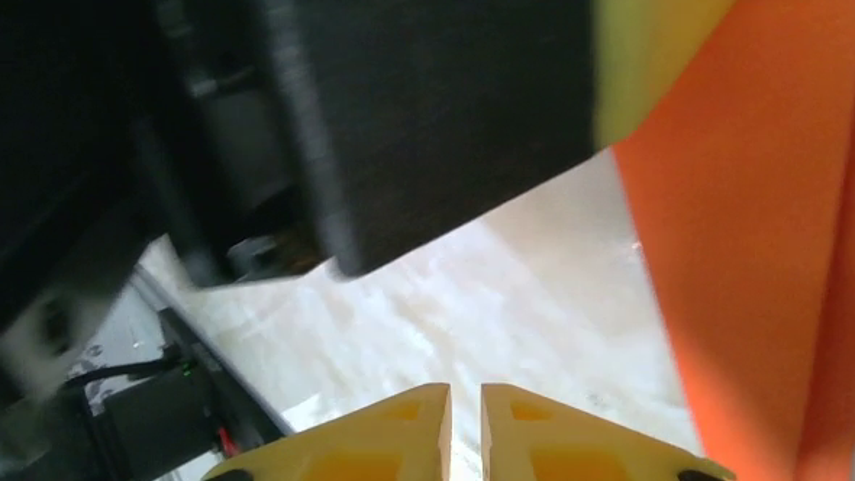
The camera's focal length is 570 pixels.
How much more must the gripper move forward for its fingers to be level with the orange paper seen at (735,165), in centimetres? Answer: About 1.6 centimetres
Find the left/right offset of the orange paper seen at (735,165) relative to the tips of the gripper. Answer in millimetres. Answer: 44 millimetres to the right
